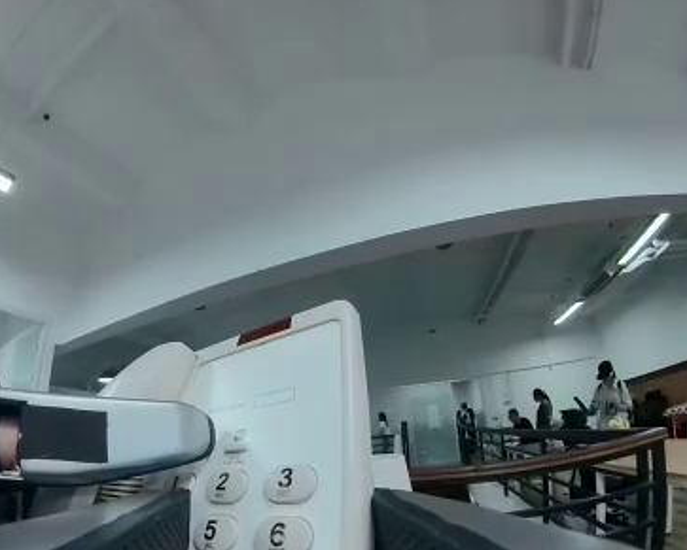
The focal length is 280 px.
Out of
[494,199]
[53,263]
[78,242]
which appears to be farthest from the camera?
[78,242]

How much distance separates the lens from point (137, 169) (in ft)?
8.449

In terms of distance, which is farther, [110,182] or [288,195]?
[110,182]

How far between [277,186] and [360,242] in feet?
2.832

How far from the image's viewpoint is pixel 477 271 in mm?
4759

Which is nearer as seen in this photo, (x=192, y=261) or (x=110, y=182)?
(x=192, y=261)

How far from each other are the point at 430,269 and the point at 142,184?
4132mm

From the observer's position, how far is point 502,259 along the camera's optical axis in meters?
4.516

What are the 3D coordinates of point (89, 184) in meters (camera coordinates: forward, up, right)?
(2.437, 1.191, -2.666)

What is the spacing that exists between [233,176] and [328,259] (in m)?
1.249

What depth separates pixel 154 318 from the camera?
206.1 centimetres

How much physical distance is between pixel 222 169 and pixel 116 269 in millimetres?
1486

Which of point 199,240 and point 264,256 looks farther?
point 199,240

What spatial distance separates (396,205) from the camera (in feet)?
5.712

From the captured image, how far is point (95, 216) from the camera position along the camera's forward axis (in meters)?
2.706

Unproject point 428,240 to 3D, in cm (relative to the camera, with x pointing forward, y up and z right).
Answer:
(170.9, 20.3, 49.0)

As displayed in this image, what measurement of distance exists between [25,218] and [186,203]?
6.968ft

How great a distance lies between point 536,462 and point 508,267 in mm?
4027

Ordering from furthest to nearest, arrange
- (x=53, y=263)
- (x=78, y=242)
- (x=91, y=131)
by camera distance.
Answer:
1. (x=78, y=242)
2. (x=53, y=263)
3. (x=91, y=131)

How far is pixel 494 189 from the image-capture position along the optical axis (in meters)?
1.628

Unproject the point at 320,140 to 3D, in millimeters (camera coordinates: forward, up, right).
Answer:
(2220, 1041, -145)

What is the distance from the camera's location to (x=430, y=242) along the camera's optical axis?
67.59 inches

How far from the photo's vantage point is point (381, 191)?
1.824 m
